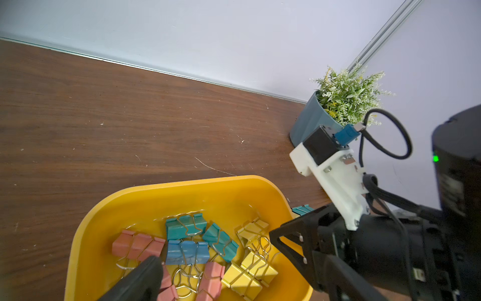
Q: Fingertips to the pink clip near 156,246: how far?
Options: 14 inches | 3 inches | 6 inches | 1 inch
A: 6 inches
Q: Say the depth of the teal binder clip near 184,226.
Options: 2 inches | 18 inches | 9 inches | 5 inches
A: 9 inches
Q: If the gripper were to line up with the teal binder clip near 184,226, would it shift left or right?
Options: left | right
A: left
